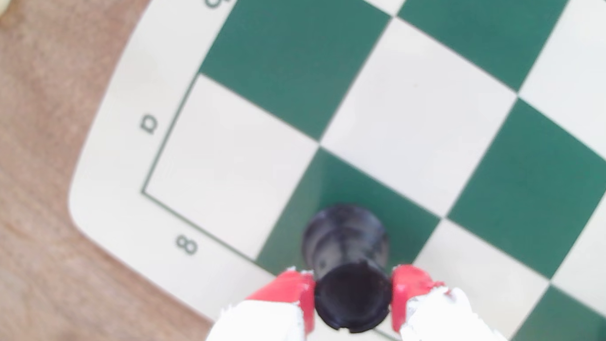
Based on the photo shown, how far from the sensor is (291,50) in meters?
0.134

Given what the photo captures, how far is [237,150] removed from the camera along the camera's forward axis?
5.52 inches

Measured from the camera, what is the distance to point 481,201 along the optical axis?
135 mm

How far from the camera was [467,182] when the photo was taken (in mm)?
135

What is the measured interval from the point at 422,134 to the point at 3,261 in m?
0.142

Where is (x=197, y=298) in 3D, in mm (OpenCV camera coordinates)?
(-30, 36, 150)

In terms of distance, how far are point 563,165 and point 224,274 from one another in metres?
0.096

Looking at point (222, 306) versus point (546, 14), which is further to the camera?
point (222, 306)

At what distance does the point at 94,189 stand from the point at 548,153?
0.125 metres

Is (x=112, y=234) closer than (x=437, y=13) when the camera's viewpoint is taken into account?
No

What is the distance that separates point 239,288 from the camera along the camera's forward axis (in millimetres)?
147

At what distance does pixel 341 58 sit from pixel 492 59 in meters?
0.038

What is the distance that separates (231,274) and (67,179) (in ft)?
0.187

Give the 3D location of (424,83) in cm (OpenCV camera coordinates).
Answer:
(3.0, -2.1, 13.1)

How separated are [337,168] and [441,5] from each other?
4.9 cm

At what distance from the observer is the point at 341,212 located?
0.131 m

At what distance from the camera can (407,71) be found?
0.131 metres

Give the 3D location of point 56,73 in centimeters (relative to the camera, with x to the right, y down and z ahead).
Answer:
(-7.3, -2.9, 14.4)

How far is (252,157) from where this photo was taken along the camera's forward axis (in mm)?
140

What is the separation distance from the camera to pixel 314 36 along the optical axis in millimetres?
133
